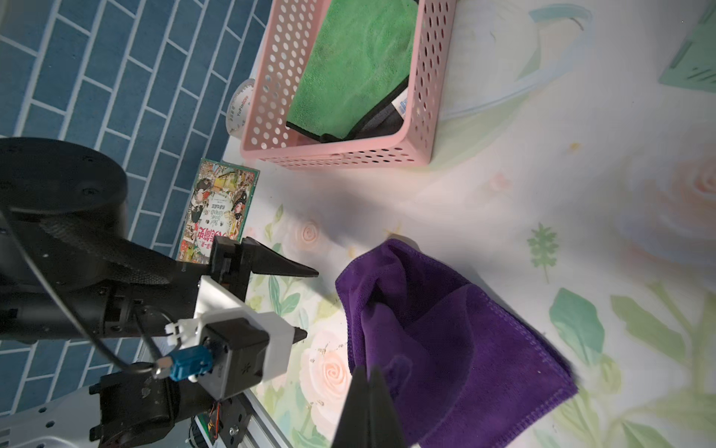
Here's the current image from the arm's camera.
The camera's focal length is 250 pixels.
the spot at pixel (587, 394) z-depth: 188 mm
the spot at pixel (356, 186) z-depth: 333 mm
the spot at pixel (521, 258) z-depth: 222 mm
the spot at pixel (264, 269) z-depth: 207 mm
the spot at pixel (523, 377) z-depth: 205 mm
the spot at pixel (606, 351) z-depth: 186 mm
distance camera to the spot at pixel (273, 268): 214 mm
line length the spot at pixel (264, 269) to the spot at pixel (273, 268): 9 mm
